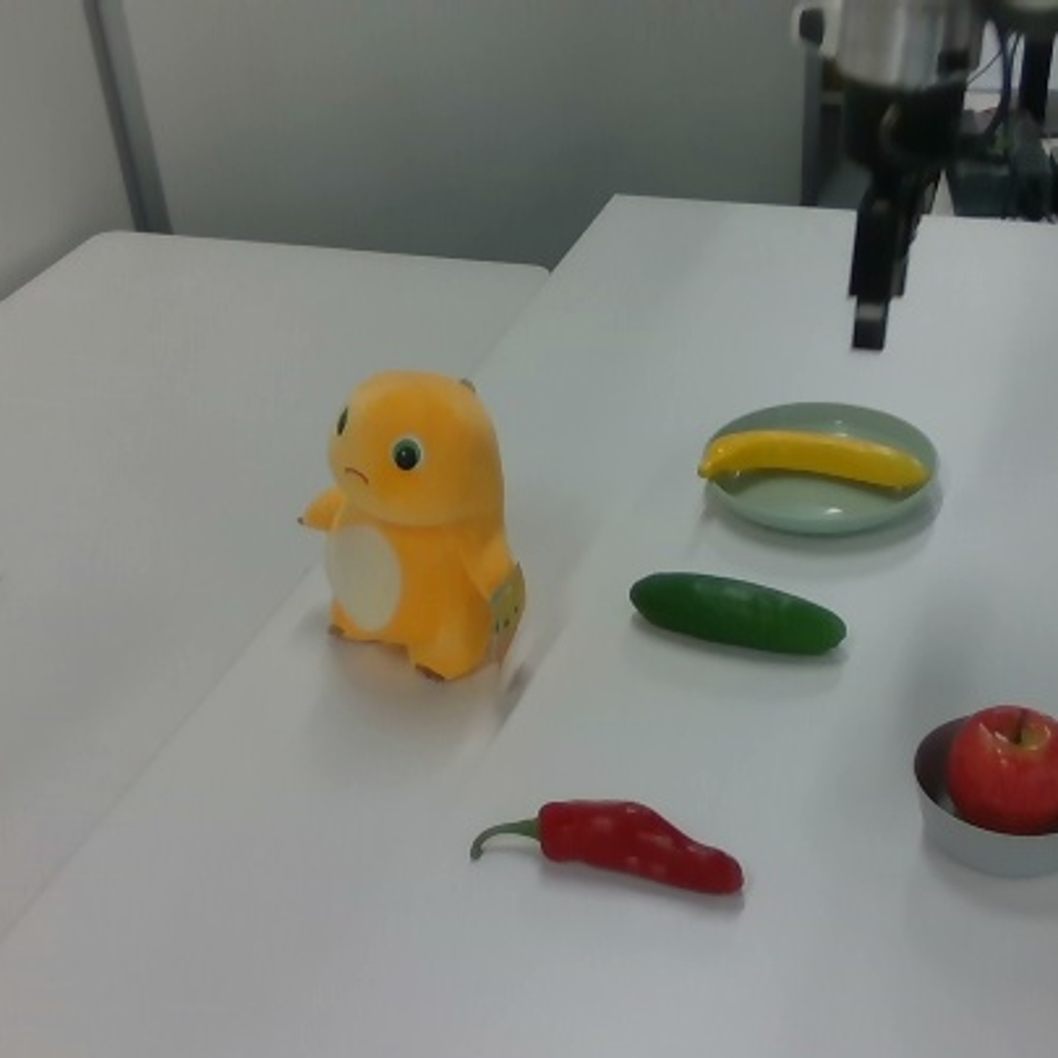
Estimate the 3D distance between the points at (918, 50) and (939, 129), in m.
0.06
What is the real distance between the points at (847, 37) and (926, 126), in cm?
7.2
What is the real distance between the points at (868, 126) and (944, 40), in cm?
6.8
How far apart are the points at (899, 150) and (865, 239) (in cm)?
5.8
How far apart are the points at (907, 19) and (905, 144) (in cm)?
7.7
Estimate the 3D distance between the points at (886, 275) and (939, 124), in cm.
9.6
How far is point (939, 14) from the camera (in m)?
0.94
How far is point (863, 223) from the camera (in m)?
0.99
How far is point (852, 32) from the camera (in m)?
0.97
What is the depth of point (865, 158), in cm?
100.4
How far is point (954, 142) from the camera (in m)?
1.00
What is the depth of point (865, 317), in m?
1.04
